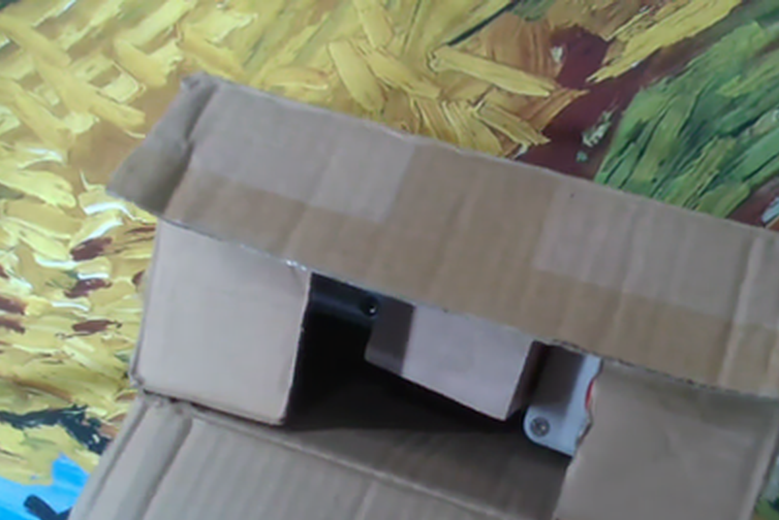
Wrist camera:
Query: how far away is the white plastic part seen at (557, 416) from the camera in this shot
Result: Approx. 0.336 meters
